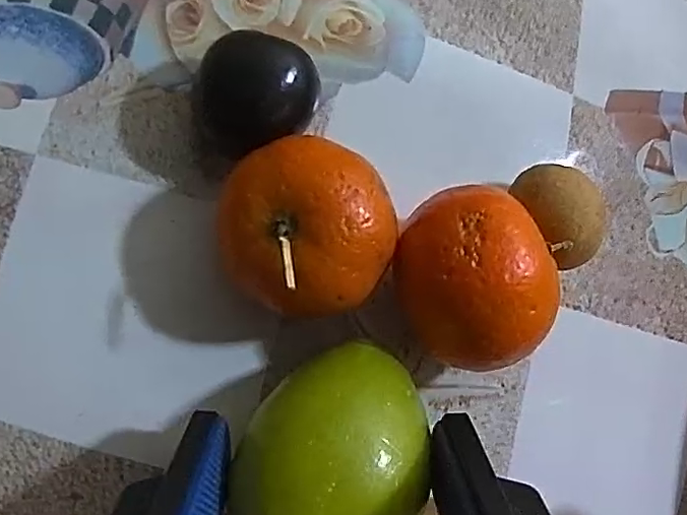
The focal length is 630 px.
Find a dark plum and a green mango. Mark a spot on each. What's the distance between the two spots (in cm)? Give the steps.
Dark plum: pixel (257, 94), depth ≈ 12.7 cm
Green mango: pixel (330, 484), depth ≈ 10.3 cm
Gap in the image plane ≈ 7.5 cm
Depth gap = 12.7 − 10.3 = 2.4 cm
Distance = √(gap in the image plane² + depth gap²) = √(7.5² + 2.4²) = 7.9 cm
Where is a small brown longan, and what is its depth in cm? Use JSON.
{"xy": [557, 204], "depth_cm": 13.6}
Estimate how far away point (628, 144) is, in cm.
17.0
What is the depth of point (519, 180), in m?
0.143
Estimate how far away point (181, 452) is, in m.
0.105
